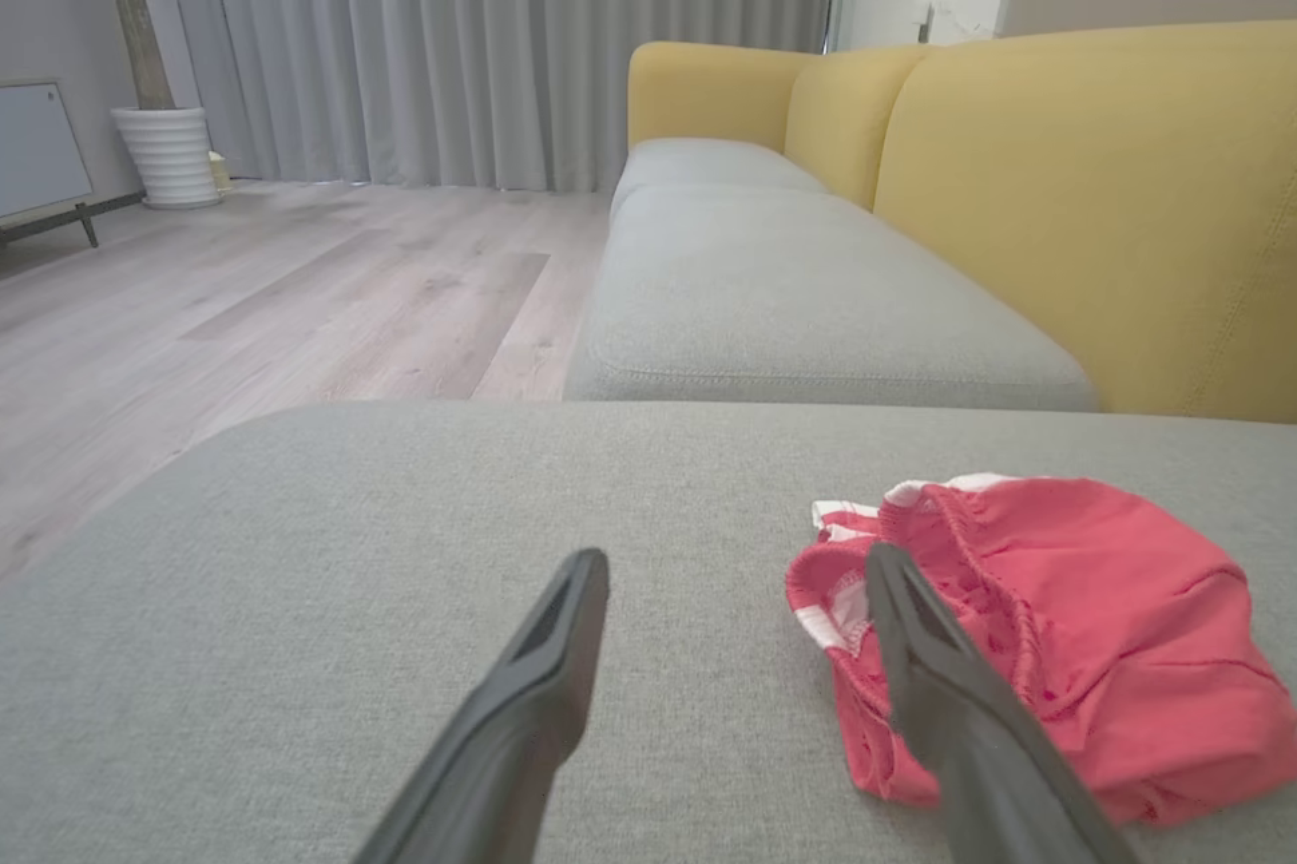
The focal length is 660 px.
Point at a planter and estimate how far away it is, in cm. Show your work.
Pixel: (165, 135)
Endpoints: (136, 162), (209, 147)
Apparent size = √((209 − 136)² + (162 − 147)²) = 75 px
Real size ≈ 27.5 cm
Depth = focal length × real size / apparent size = 660 × 27.5 / 75 = 242.0 cm
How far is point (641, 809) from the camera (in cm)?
20.6
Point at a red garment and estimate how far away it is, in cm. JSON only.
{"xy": [1098, 599], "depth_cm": 23.1}
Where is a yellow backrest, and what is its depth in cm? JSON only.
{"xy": [1234, 195], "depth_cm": 57.8}
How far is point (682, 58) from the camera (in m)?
2.468
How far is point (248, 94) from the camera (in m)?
3.039
